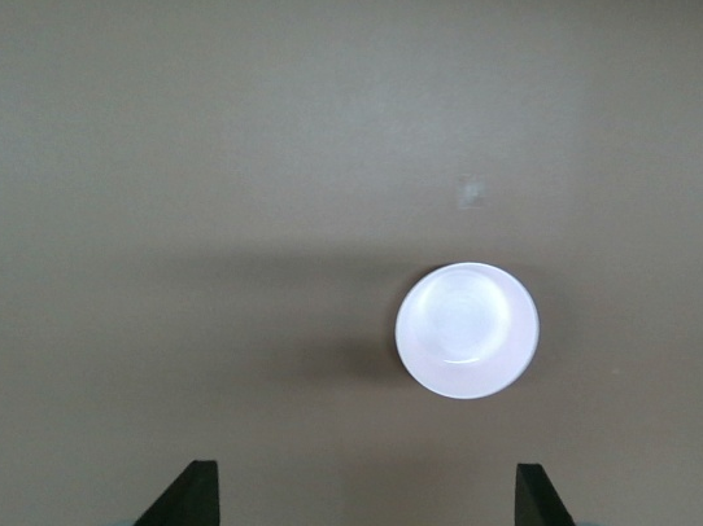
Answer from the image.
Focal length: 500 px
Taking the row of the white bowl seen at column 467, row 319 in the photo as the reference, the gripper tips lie below it.
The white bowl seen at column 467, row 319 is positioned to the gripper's right.
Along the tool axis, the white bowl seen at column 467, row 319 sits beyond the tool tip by 0.303 meters.
